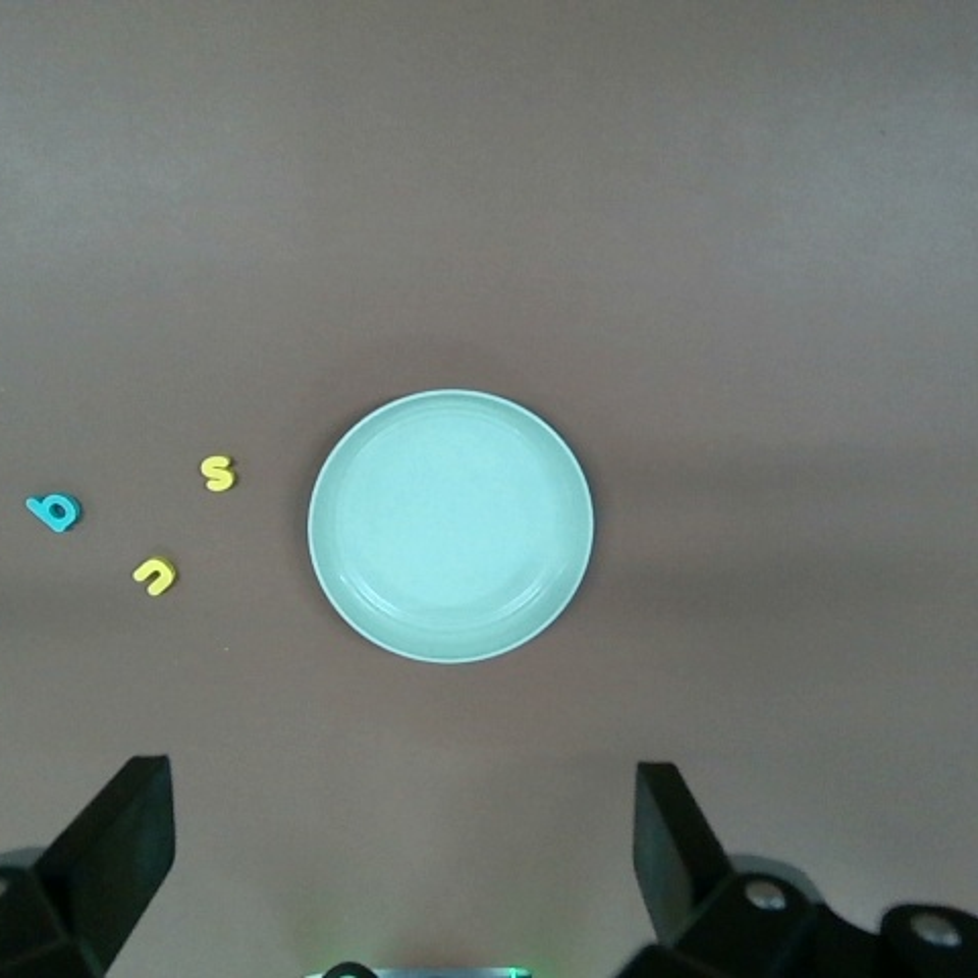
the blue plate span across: 199 millimetres
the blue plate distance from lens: 569 millimetres
